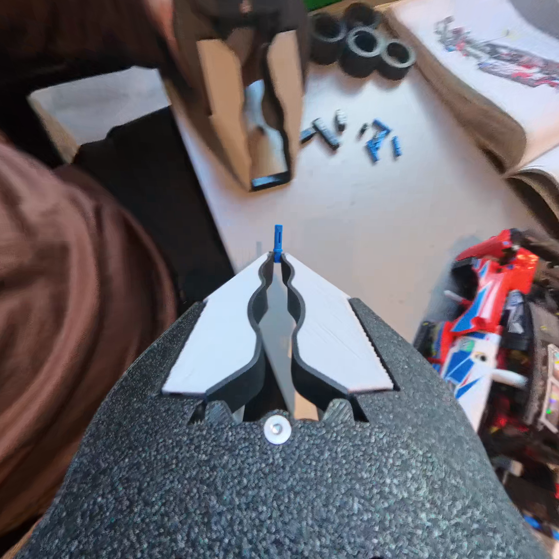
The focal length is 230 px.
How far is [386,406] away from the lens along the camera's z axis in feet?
0.198

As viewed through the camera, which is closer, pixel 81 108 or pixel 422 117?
pixel 422 117

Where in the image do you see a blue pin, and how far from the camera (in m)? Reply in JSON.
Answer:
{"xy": [278, 240], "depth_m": 0.146}

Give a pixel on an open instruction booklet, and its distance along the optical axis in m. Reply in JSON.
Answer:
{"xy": [484, 75], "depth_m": 0.260}

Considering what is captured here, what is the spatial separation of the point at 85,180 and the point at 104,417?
351mm

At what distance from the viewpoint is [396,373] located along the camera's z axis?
0.224ft

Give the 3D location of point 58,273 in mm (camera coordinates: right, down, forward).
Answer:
(-150, -4, 160)

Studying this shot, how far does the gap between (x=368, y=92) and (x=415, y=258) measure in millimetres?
200

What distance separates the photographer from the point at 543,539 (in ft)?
0.490

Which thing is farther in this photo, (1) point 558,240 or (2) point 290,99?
(1) point 558,240

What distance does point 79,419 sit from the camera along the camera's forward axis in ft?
0.571

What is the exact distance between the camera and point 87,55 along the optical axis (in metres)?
0.238

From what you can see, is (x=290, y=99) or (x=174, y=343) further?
(x=290, y=99)

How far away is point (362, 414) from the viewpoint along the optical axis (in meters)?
0.059

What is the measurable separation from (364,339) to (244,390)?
0.139 feet

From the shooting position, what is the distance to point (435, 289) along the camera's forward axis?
0.227 m

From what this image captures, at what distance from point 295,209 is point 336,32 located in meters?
0.216

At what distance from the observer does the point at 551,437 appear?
139mm

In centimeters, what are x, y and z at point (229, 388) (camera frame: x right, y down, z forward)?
(-1.4, 3.0, 6.5)
